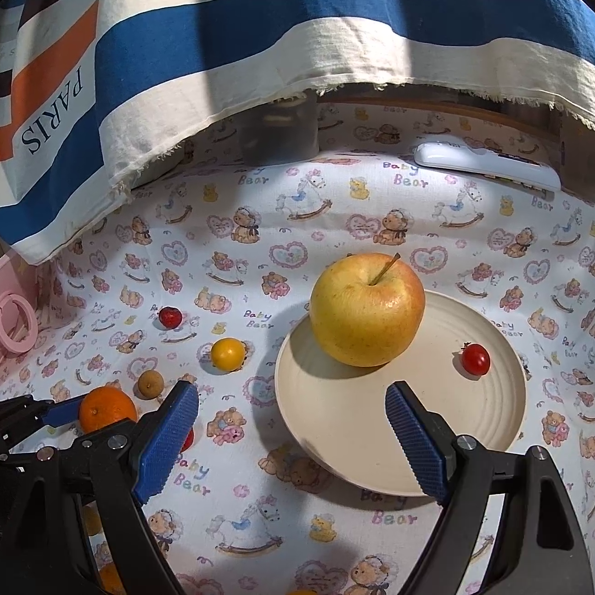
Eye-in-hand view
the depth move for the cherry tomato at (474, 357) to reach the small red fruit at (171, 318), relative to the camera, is farther
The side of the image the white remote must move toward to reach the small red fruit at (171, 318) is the left.
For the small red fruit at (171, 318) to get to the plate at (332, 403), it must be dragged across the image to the right.
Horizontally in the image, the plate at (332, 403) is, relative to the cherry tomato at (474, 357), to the left.
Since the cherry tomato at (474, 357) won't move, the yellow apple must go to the right in the image to meet it.
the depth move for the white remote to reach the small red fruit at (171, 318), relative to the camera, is farther
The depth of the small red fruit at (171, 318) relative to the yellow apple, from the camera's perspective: farther.
